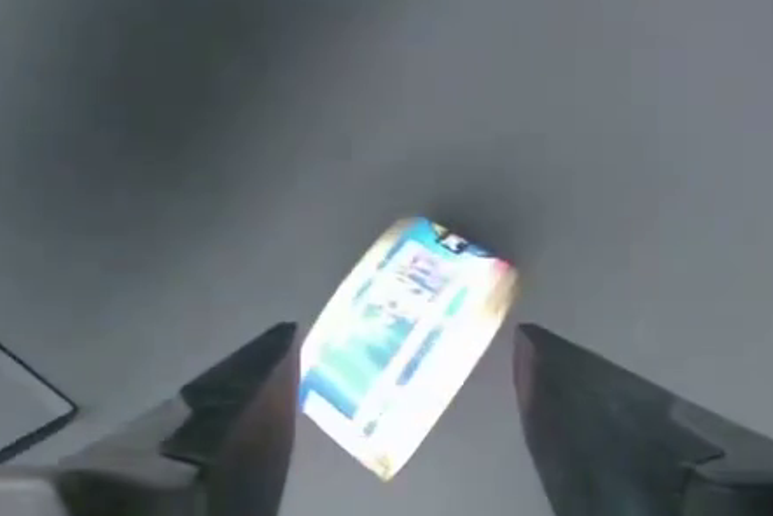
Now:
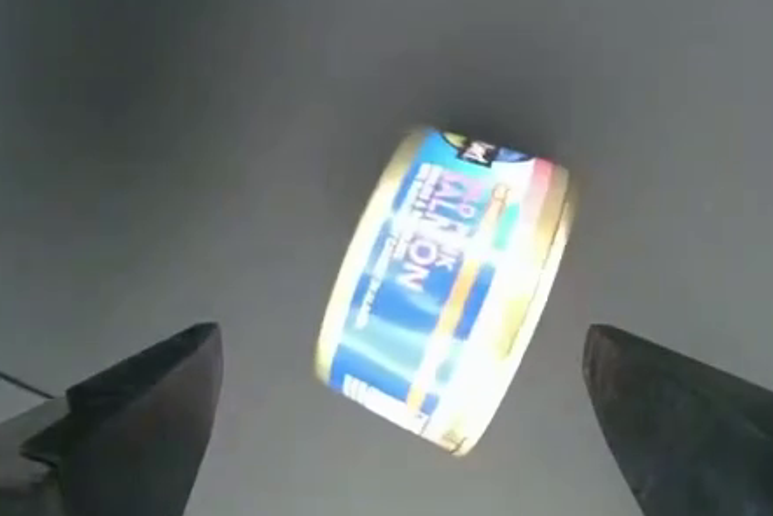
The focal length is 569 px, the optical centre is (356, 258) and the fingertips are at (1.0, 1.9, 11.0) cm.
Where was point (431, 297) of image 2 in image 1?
[391, 340]
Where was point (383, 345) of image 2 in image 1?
[346, 371]
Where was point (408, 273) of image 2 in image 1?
[379, 318]
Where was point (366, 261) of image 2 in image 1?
[350, 302]
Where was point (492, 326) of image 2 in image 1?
[430, 375]
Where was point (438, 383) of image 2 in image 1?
[379, 413]
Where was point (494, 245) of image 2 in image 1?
[446, 312]
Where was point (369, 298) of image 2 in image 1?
[345, 332]
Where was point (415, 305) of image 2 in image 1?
[378, 344]
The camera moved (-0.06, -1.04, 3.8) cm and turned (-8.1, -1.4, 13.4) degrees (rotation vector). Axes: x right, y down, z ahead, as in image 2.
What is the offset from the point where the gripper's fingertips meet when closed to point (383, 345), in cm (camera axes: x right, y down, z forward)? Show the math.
Same point in image 1: (346, 371)
Lens distortion: small
With the camera's turn undone = (346, 371) rotated by (8.1, 1.4, -13.4) degrees = (377, 288)
Parallax in y = 288 - 345 = -57 px
Pixels from centre = 288 - 258 = 30 px
Depth = (focal length × move down - pixels from centre × move ahead) / parallax = (569 × (-1.04) - 30 × 3.8) / (-57) = (-591.76 - 114) / (-57) = -705.76 / (-57) = 12.4 cm
Right of the camera = (x - centre x) × depth / focal length = (383 - 356) × 12.4 / 569 = 0.6 cm
Down from the camera = (y - centre y) × depth / focal length = (345 - 258) × 12.4 / 569 = 1.9 cm
Offset = (right, down, depth) - fingertips = (0.6, 1.9, 12.4) - (1.0, 1.9, 11.0) = (-0.4, 0.0, 1.4) cm
Between the fingers? maybe
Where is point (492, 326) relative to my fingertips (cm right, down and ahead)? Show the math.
Same point in image 1: (430, 375)
Lens distortion: small
With the camera's turn undone = (430, 375) rotated by (8.1, 1.4, -13.4) degrees = (458, 272)
Parallax in y = 272 - 326 = -54 px
Pixels from centre = 272 - 258 = 14 px
Depth = (focal length × move down - pixels from centre × move ahead) / parallax = (569 × (-1.04) - 14 × 3.8) / (-54) = (-591.76 - 53.2) / (-54) = -644.96 / (-54) = 11.9 cm
Right of the camera = (x - centre x) × depth / focal length = (492 - 356) × 11.9 / 569 = 2.8 cm
Down from the camera = (y - centre y) × depth / focal length = (326 - 258) × 11.9 / 569 = 1.4 cm
Offset = (right, down, depth) - fingertips = (2.8, 1.4, 11.9) - (1.0, 1.9, 11.0) = (1.8, -0.5, 0.9) cm
Between the fingers? maybe
